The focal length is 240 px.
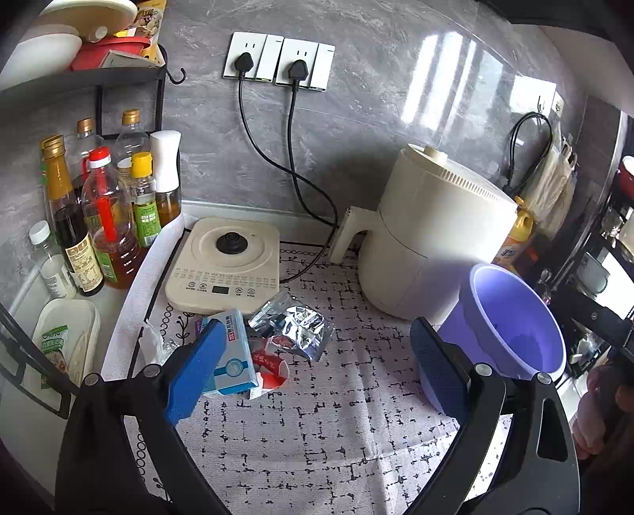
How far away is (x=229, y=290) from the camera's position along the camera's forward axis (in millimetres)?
330

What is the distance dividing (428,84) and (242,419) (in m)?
0.606

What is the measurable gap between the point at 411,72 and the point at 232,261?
0.470 m

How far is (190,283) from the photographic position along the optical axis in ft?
1.050

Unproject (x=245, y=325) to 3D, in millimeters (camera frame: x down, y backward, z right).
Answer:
(98, -314, -97)

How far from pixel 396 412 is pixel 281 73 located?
534 mm

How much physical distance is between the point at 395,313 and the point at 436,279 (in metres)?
0.094

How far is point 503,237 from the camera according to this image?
0.291m

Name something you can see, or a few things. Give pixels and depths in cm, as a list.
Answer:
- silver foil packet (293, 324): 30.0 cm
- small blue-and-white box (233, 352): 24.8 cm
- patterned mat (317, 427): 23.0 cm
- red-and-white wrapper (269, 367): 26.3 cm

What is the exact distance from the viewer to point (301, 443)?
0.210m

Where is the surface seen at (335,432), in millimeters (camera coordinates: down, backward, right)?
(208, -229, 22)

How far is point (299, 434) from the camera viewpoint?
8.65 inches

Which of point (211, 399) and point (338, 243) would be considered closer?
point (211, 399)

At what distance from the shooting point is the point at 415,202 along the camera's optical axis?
0.296 metres

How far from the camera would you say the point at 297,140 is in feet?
1.331

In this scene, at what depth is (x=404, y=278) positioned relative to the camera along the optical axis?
342 mm

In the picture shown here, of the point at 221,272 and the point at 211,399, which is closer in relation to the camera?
the point at 211,399

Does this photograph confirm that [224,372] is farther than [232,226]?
No
